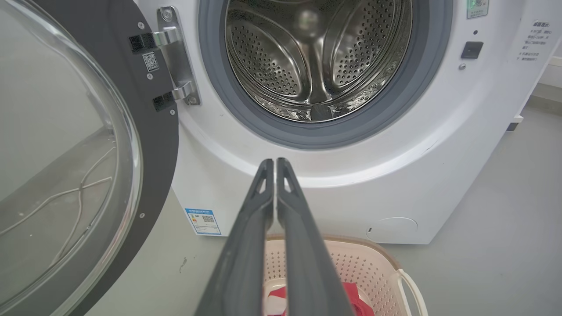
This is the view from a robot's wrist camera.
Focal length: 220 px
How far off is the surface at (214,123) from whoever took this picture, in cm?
approx. 39.6 cm

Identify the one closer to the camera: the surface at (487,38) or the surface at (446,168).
the surface at (487,38)

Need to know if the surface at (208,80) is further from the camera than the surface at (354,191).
no

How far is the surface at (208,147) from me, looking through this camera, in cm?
approx. 40.8 cm

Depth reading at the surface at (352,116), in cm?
approx. 42.2 cm

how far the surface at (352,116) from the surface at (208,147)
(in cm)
approx. 28.2 cm

